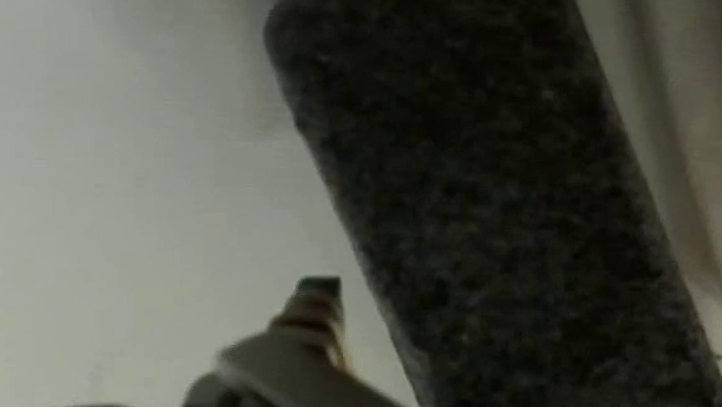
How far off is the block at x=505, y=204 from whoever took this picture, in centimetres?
15.4
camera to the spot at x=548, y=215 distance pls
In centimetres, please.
15.4
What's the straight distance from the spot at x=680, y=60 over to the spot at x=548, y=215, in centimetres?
4.7
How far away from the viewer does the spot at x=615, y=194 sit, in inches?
6.0
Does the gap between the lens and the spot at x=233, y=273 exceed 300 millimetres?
no
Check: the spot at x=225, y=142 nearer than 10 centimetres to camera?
no
